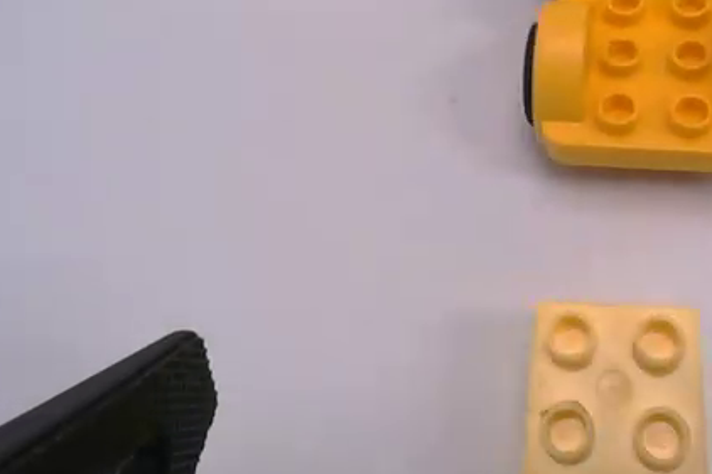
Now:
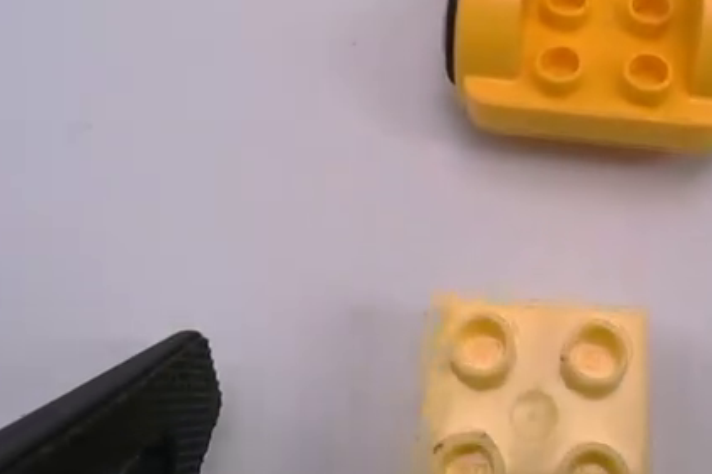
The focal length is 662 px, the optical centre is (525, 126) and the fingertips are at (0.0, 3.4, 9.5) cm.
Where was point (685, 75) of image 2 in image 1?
out of view
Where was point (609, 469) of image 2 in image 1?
[674, 425]
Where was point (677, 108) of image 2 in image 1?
out of view
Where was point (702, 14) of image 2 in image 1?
out of view
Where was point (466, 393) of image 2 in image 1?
[561, 372]
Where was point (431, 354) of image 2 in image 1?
[532, 344]
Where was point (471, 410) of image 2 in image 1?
[566, 385]
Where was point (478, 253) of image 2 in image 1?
[560, 263]
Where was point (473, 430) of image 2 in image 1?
[568, 400]
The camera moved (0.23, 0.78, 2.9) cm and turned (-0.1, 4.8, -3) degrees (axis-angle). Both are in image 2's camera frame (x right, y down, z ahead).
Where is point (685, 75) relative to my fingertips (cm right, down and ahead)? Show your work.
In image 1: out of view, so can't triangulate
Estimated depth ≈ 12.0 cm
Right of the camera = (x - centre x) × depth / focal length = (685 - 525) × 12.0 / 662 = 2.9 cm
Down from the camera = (y - centre y) × depth / focal length = (75 - 126) × 12.0 / 662 = -0.9 cm
From the fingertips = (right, down, depth) - fingertips = (2.9, -0.9, 12.0) - (0.0, 3.4, 9.5) = (2.9, -4.3, 2.5) cm
If I closed now, would that point be between the fingertips? no
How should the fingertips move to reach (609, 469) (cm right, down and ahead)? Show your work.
In image 1: (674, 425)
Lens distortion: small
With the camera's turn undone = (674, 425) rotated by (0.1, -4.8, 3) degrees = (601, 425)
Parallax in y = 425 - 469 = -44 px
Pixels from centre = 425 - 126 = 299 px
Depth = (focal length × move down - pixels from centre × move ahead) / parallax = (662 × 0.78 - 299 × 2.9) / (-44) = (516.36 - 867.1) / (-44) = -350.74 / (-44) = 8.0 cm
Right of the camera = (x - centre x) × depth / focal length = (609 - 525) × 8.0 / 662 = 1.0 cm
Down from the camera = (y - centre y) × depth / focal length = (469 - 126) × 8.0 / 662 = 4.1 cm
From the fingertips = (right, down, depth) - fingertips = (1.0, 4.1, 8.0) - (0.0, 3.4, 9.5) = (1.0, 0.7, -1.5) cm
If I closed now, would that point be between the fingertips? yes
